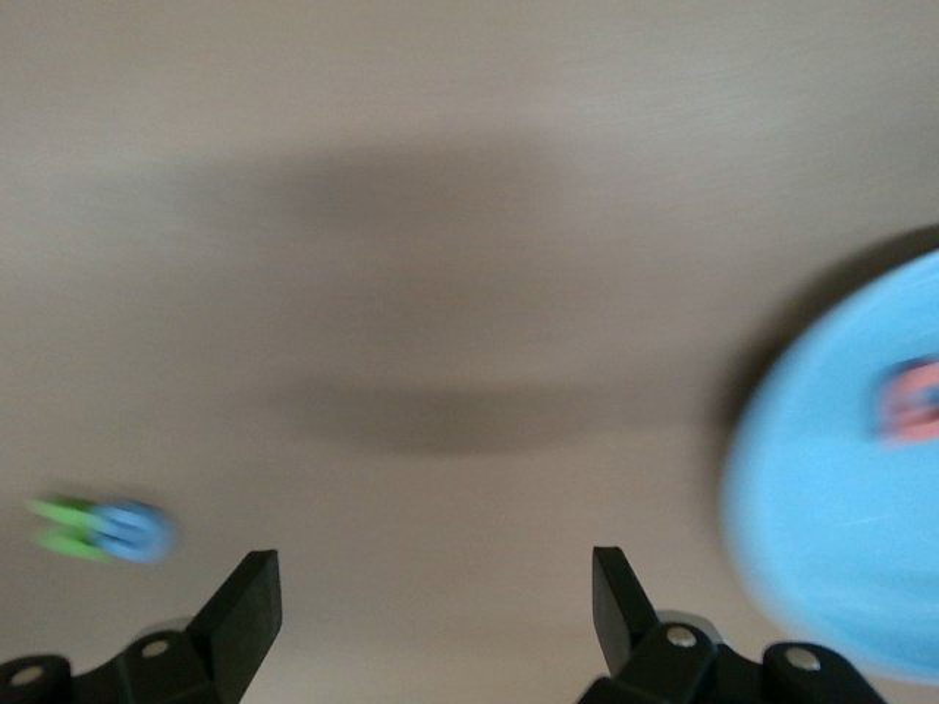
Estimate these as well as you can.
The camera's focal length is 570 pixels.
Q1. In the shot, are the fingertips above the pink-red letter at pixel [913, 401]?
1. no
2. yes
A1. 1. no

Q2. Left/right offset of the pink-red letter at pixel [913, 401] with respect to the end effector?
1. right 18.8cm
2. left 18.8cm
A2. 1. right 18.8cm

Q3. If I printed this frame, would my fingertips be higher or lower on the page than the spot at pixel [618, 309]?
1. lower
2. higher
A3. 1. lower

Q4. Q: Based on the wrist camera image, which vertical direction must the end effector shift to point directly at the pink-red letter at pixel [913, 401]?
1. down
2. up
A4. 2. up

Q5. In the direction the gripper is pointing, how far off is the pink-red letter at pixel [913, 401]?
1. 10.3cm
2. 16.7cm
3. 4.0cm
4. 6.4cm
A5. 4. 6.4cm

